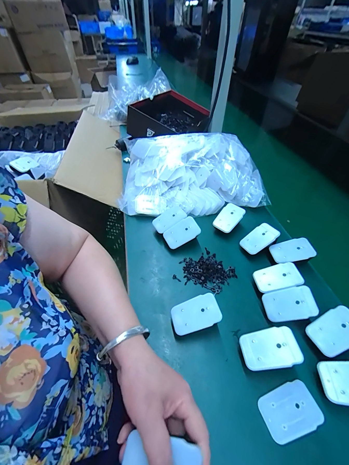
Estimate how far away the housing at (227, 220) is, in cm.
44.6
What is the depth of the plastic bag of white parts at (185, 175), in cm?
54.2
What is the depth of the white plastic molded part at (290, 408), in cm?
24.9
